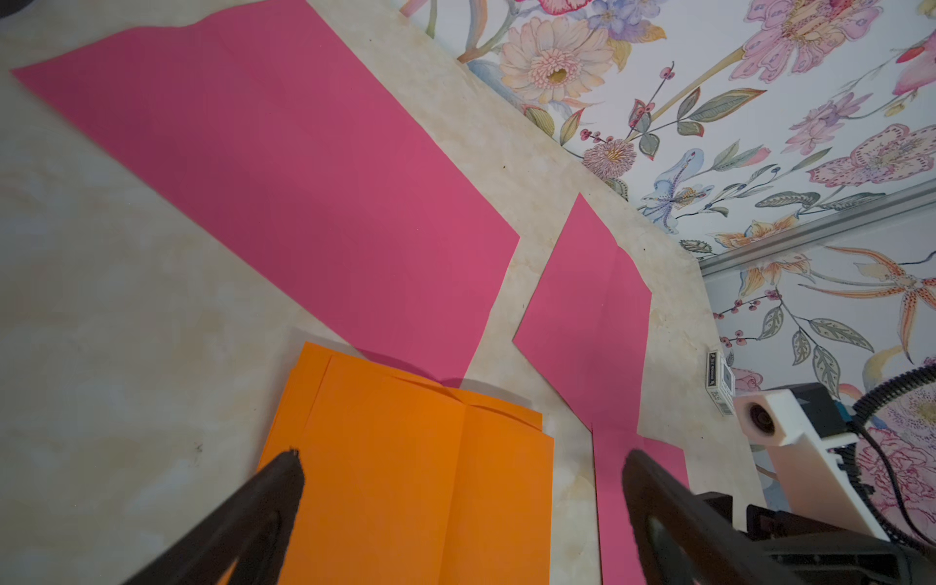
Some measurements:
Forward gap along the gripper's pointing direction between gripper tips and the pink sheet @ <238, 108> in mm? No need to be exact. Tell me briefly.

189 mm or so.

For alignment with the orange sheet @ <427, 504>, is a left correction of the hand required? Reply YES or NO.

YES

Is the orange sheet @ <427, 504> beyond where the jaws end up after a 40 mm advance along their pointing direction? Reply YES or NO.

YES

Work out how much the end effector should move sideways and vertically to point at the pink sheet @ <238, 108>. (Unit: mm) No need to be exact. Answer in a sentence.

Shift 154 mm to the left and 88 mm up.

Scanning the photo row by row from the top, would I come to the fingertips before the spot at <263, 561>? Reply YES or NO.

YES.

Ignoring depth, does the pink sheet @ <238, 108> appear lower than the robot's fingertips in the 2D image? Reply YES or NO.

NO.

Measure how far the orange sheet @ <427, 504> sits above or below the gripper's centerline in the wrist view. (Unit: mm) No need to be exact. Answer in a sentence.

Offset is 125 mm down.

